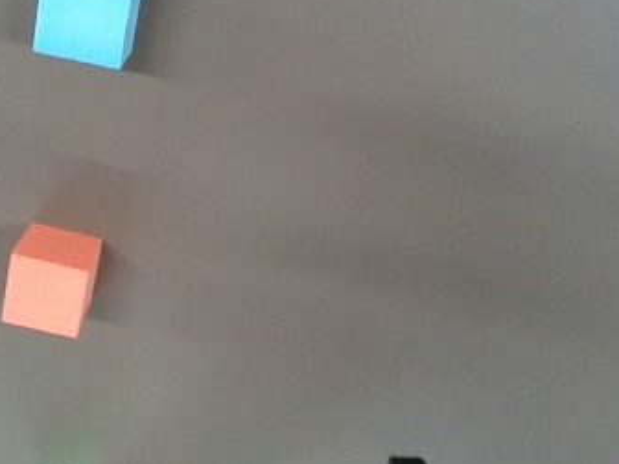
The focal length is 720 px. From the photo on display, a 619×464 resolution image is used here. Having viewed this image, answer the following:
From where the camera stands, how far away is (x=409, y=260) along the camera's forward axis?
617 millimetres

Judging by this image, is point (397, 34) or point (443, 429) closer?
point (397, 34)

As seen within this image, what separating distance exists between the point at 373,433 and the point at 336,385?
0.226 ft

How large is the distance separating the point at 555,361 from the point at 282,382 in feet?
0.815

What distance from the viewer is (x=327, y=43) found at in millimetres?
529

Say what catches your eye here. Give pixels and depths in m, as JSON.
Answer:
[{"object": "blue block", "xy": [87, 8], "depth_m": 0.444}, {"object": "orange block", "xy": [54, 282], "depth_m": 0.532}]

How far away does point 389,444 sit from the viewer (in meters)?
0.705

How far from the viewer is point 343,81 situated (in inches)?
21.40

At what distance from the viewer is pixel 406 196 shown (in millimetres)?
590

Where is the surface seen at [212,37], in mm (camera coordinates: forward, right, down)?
(520, -72, -144)

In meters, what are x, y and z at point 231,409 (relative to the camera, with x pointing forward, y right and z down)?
(0.672, -0.074, 0.167)

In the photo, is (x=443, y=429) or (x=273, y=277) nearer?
(x=273, y=277)

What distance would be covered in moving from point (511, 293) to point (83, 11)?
42.1cm

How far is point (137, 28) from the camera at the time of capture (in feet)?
1.663

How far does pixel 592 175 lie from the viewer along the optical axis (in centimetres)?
59.7

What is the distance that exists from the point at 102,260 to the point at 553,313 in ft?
1.299

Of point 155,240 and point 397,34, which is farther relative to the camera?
point 155,240

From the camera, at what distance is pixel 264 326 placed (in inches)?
24.98
